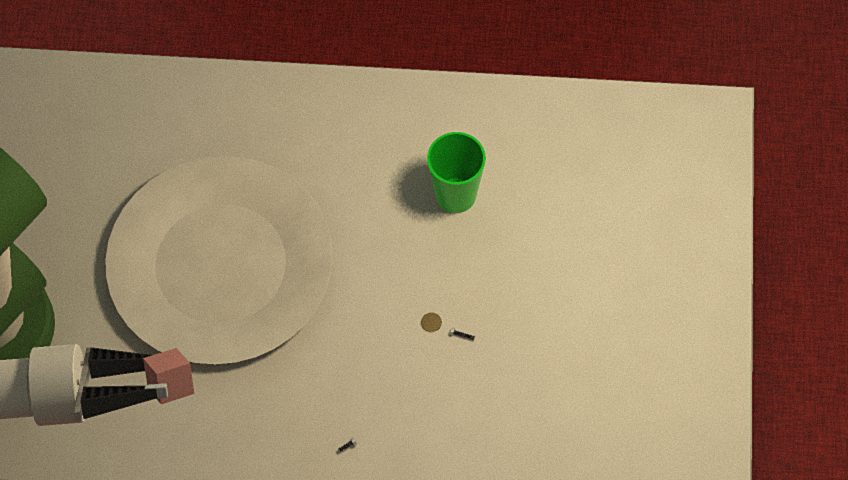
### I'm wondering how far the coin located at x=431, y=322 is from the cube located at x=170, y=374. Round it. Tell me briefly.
Roughly 0.5 m.

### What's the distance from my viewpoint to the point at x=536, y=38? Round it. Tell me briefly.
Roughly 3.4 m from the viewpoint.

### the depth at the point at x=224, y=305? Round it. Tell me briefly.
Approximately 2.4 m.

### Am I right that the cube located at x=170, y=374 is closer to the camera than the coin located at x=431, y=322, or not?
yep

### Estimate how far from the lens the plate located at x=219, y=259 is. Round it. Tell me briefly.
2.4 m from the camera.

